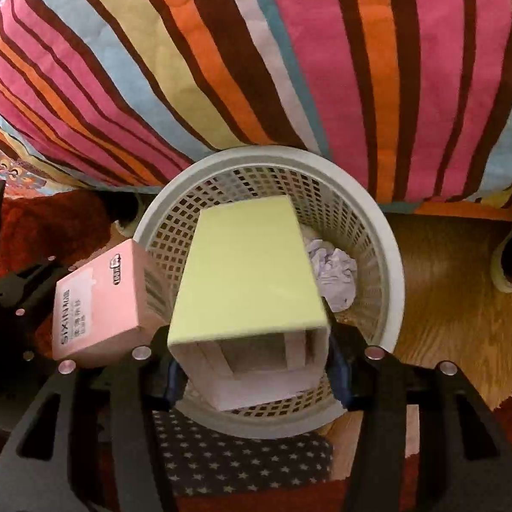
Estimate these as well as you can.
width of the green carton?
2 inches.
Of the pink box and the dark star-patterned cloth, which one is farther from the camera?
The dark star-patterned cloth.
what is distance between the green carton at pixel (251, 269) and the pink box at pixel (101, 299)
4 inches.
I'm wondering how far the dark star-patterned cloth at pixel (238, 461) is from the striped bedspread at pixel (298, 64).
12 inches.
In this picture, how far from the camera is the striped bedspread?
5 inches.
